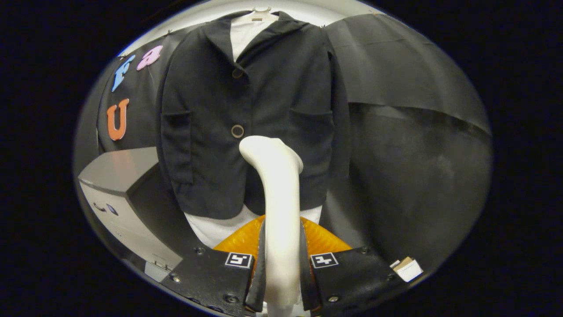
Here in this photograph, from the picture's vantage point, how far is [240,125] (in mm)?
236

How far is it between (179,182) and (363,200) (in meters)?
0.68

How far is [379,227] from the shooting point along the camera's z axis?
0.48 m

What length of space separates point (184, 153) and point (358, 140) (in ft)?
1.94

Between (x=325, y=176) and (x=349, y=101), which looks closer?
(x=325, y=176)

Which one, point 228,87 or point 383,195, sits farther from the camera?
point 383,195

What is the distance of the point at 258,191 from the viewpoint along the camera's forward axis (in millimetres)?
266

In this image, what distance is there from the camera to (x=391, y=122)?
1.227ft

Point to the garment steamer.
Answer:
[277, 193]

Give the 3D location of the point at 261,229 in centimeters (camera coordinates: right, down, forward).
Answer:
(-2.1, 6.9, 11.0)

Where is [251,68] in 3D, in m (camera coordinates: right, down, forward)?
(-0.063, -0.198, 0.204)

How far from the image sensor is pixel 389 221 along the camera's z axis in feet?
1.40

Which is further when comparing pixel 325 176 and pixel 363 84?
pixel 363 84

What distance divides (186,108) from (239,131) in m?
0.12

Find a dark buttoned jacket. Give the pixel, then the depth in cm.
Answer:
[246,119], 23.5 cm

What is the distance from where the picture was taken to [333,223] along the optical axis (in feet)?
2.39

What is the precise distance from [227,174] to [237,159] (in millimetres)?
38

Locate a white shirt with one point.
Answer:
[244, 33]

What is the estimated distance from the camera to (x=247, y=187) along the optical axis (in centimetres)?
26.8

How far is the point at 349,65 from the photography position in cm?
43.6
